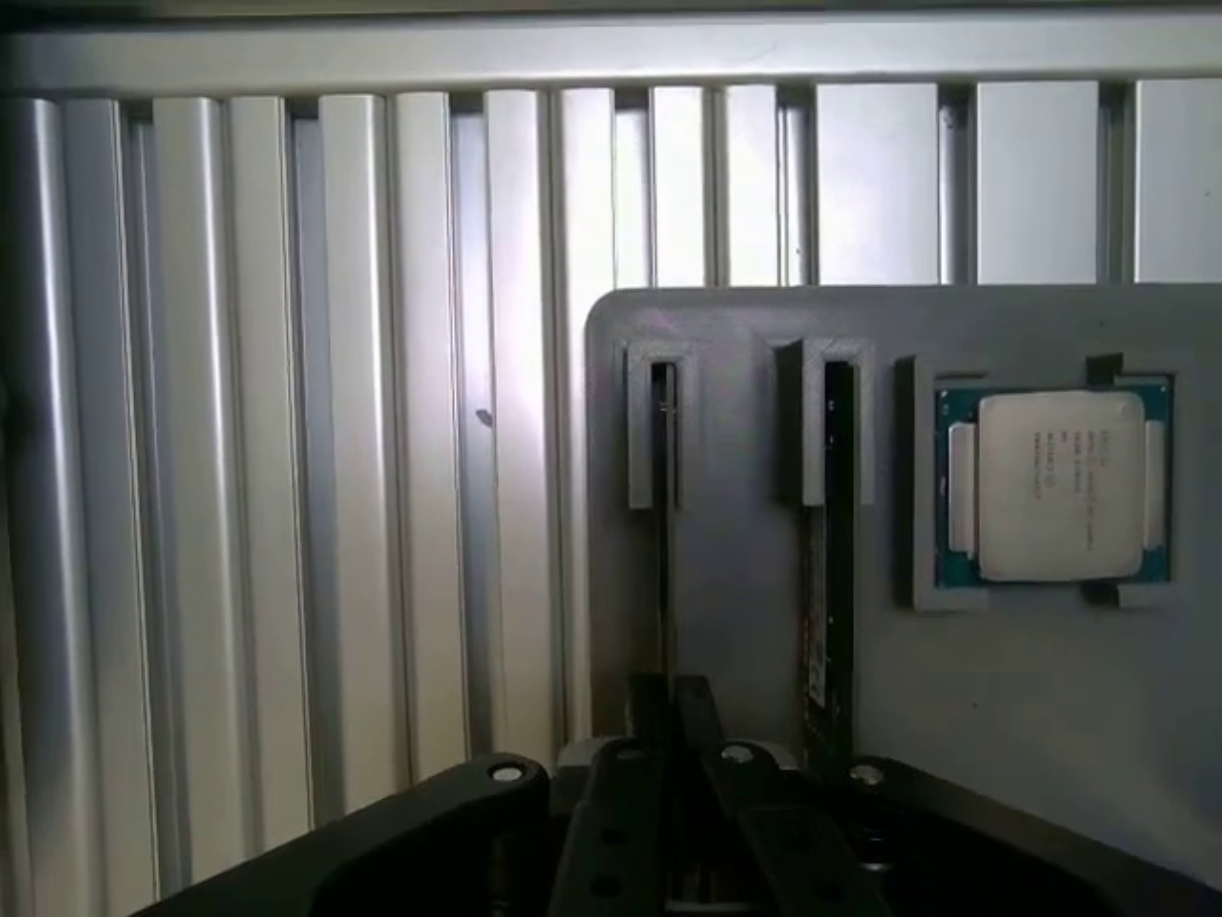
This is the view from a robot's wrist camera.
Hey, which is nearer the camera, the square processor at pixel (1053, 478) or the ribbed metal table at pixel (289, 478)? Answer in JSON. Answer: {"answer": "square processor"}
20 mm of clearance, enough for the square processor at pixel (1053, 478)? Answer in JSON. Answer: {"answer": false}
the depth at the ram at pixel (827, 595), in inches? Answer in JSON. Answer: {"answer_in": 6.3}
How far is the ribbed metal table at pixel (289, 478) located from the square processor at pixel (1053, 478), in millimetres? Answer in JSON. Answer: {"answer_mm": 179}
